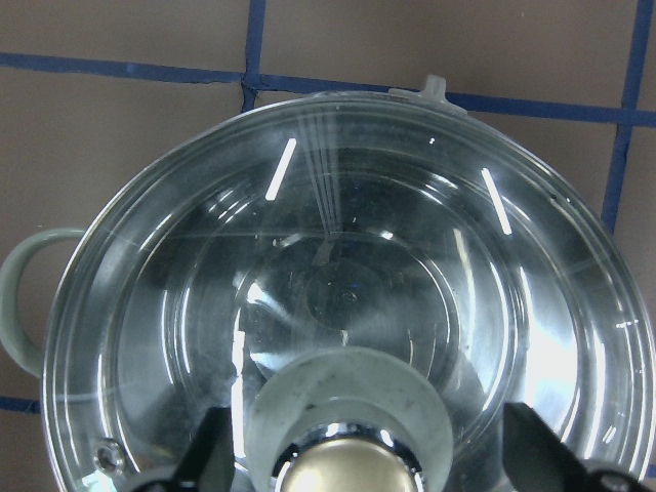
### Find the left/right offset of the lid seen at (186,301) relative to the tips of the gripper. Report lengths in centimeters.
left 8.0 cm

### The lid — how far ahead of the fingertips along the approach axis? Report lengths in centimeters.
6.9 cm

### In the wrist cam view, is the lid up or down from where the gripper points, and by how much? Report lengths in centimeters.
up 2.4 cm

